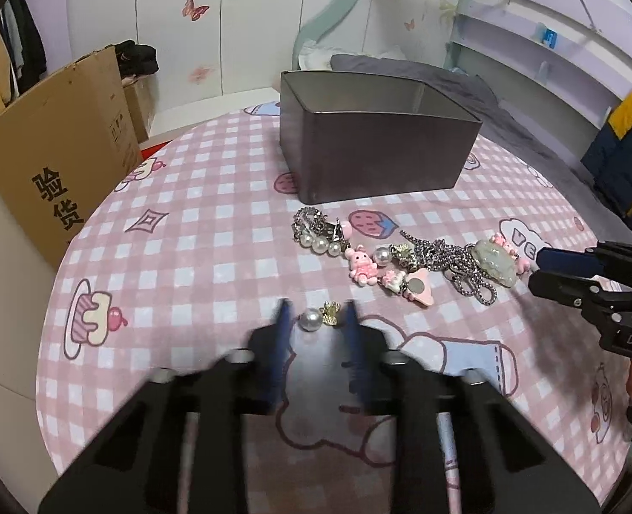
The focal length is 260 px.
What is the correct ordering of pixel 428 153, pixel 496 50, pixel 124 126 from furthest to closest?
pixel 496 50
pixel 124 126
pixel 428 153

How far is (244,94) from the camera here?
3.521ft

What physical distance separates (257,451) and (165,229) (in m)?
0.139

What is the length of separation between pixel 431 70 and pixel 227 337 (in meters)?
1.482

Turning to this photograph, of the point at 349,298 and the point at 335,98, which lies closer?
the point at 349,298

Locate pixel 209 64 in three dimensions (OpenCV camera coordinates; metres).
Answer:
(-0.506, -0.889, 0.914)

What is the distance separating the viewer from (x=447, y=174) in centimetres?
18.6

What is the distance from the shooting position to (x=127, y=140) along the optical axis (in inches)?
23.69

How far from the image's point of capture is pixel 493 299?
0.449 feet

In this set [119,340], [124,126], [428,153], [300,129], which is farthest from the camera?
[124,126]

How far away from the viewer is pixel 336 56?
0.949 m

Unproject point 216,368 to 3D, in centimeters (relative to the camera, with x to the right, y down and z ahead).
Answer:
(-3.1, 3.6, 7.4)

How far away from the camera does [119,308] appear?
0.380 feet

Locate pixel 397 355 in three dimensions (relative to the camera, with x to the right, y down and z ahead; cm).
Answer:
(2.7, 3.3, 8.2)

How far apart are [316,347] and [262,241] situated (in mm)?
69

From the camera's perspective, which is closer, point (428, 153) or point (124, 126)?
point (428, 153)

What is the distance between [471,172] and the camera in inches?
8.82

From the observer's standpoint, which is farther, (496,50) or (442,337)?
(496,50)

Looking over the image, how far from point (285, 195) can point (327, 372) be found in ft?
0.390

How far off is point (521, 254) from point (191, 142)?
0.309 m

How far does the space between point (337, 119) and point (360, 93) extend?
10.8cm

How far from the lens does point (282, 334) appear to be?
0.327ft

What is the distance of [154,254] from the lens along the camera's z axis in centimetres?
14.0
